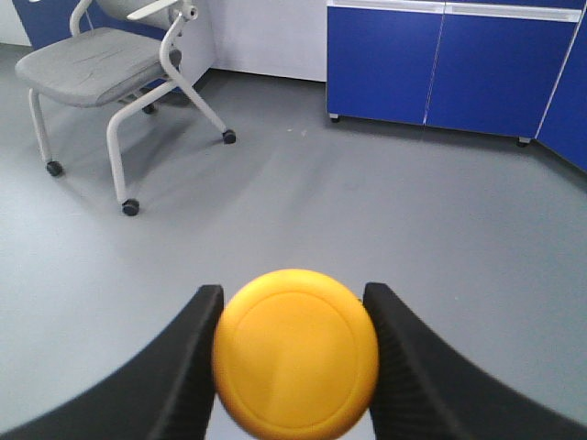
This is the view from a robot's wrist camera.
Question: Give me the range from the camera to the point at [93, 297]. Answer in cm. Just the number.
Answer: 133

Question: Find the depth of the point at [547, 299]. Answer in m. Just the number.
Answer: 1.24

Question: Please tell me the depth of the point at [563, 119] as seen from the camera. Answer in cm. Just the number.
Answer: 150

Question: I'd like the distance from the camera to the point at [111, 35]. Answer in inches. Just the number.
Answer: 65

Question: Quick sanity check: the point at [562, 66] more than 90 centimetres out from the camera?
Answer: Yes

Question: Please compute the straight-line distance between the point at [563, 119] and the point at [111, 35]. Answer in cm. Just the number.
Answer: 158

